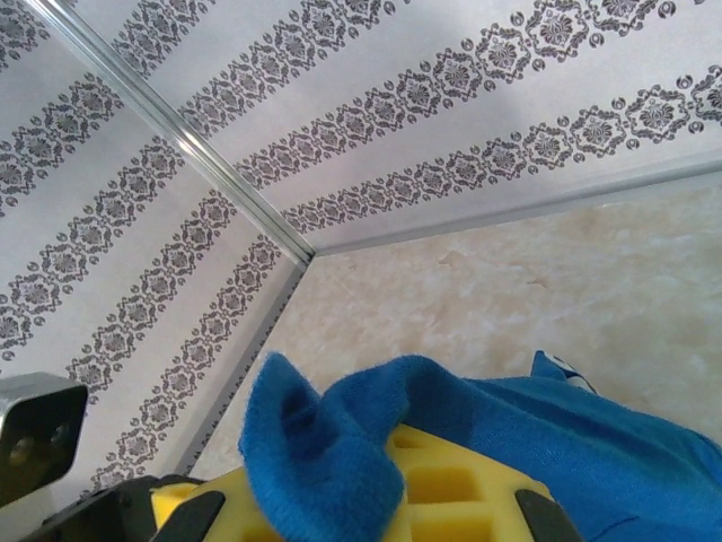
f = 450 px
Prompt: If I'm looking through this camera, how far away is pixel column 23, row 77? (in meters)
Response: 0.663 m, roughly.

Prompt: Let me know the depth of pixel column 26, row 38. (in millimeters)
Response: It's 670 mm away.

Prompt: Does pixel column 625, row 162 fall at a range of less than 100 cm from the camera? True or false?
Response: True.

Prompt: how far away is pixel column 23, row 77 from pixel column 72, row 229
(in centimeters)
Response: I'd say 23.5 cm.

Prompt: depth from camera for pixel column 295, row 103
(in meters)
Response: About 0.674 m from the camera.

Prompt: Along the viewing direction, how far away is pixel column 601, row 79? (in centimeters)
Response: The depth is 46.8 cm.

